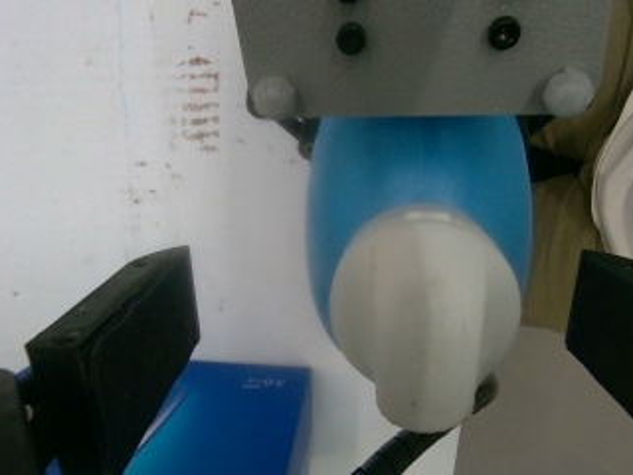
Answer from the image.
<question>Give your best guess for how wide the white cap at (424, 297) is. Report lengths in centimetres.</question>
<answer>3.4</answer>
